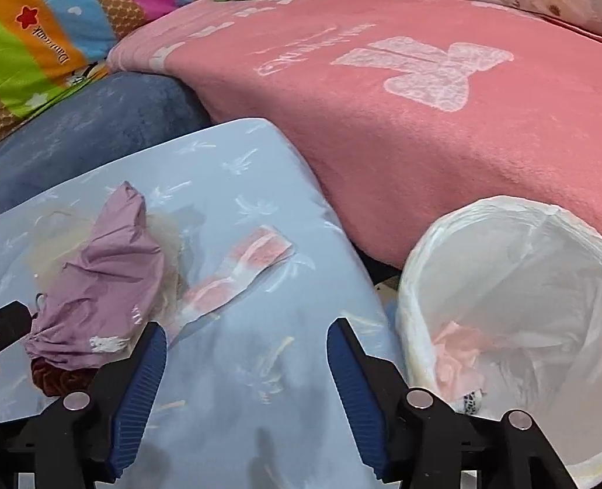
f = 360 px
[request] How far apart, point to point, are the lined trash bin at (531, 329) and the pink-and-white wrapper at (239, 274)?
[reply] 34.4 cm
[request] Any idea how far point (303, 248) is from point (102, 180)?
[reply] 32.7 cm
[request] Point (289, 404) is how far from point (433, 374)?
[reply] 9.6 cm
[request] 20 cm — is the lined trash bin at (531, 329) closer than that to the camera? Answer yes or no.
[reply] no
[request] Depth to the pink-and-white wrapper at (239, 274), please.
[reply] 29.3 cm
[request] Using depth, how far is point (322, 274) from point (244, 164)?
[reply] 19.0 cm
[request] Need the closer of point (322, 274) and point (235, 383) to the camera.
[reply] point (235, 383)
[request] How much extra depth does point (244, 164) have over point (289, 404)?
[reply] 19.4 cm
